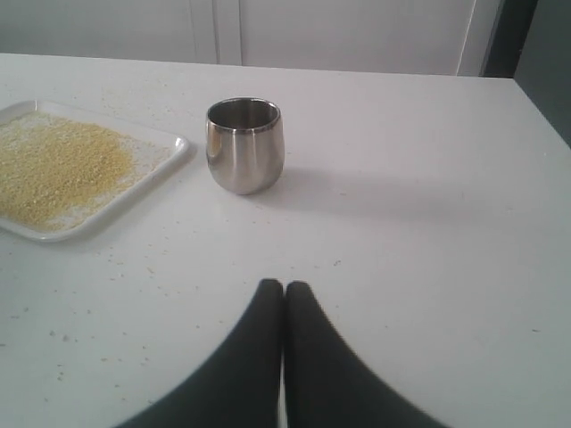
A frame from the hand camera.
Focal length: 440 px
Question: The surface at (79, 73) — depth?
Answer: 29.6 in.

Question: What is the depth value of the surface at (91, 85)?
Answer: 28.1 in.

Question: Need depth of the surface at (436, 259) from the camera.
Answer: 15.0 in.

